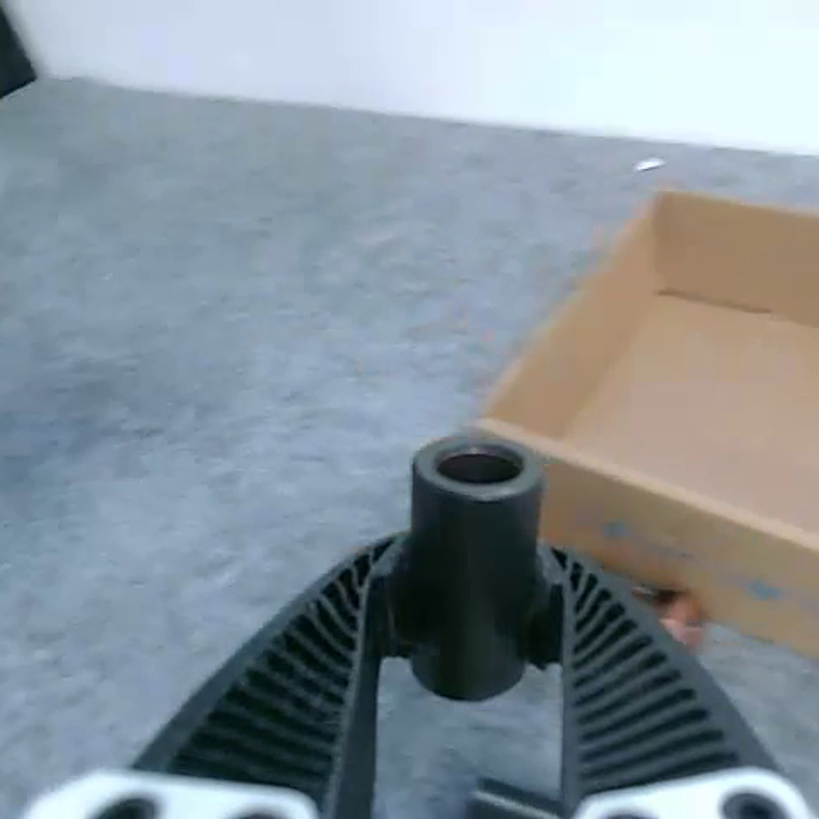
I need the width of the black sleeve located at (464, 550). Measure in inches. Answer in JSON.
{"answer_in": 0.8}

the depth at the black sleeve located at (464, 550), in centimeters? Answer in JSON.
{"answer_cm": 10.6}

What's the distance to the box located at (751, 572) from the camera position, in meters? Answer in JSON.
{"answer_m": 0.209}

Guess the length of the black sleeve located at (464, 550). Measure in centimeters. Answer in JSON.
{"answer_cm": 4.0}

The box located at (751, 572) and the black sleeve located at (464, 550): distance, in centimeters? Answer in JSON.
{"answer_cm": 12.7}

